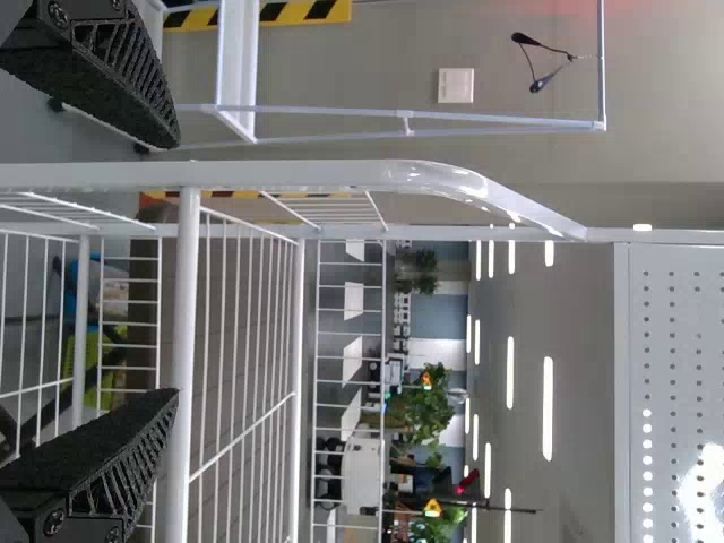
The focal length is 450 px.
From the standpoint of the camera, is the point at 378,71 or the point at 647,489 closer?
the point at 647,489

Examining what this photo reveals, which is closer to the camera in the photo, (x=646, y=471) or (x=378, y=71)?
(x=646, y=471)

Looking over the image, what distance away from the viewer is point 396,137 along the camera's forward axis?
1.543 metres

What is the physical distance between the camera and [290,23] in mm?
1627

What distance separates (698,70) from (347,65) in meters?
1.149

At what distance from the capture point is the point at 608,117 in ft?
4.733

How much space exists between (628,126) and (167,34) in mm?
1690

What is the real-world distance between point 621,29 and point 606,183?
1.711 feet

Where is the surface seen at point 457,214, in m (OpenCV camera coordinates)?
(0.429, -0.235, 1.980)

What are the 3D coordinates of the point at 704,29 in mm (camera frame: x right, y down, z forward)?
(1105, -766, 1421)

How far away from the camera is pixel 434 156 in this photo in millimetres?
1518

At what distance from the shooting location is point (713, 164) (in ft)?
4.551

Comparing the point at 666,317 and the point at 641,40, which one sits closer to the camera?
the point at 666,317

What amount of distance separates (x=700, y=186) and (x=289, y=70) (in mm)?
1456

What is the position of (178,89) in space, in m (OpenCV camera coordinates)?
(-0.696, -0.675, 1.680)

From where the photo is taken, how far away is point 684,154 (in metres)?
1.401

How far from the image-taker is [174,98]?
168.4 centimetres

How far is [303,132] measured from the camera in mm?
1596

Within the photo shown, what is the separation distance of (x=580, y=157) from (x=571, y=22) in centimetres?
47.4

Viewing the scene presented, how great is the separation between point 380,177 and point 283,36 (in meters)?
1.627

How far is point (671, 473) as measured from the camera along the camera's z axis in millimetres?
451
